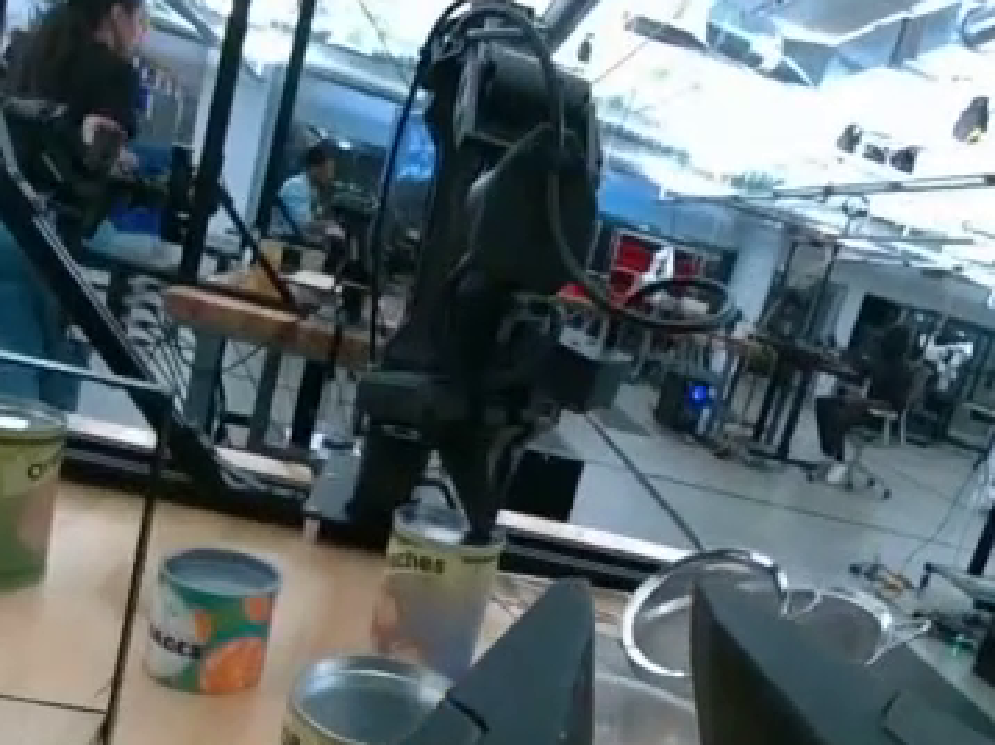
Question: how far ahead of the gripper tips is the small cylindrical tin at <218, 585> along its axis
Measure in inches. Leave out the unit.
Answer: 13

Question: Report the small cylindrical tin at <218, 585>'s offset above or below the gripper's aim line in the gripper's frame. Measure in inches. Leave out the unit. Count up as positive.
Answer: -7

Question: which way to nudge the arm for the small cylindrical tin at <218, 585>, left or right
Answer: left

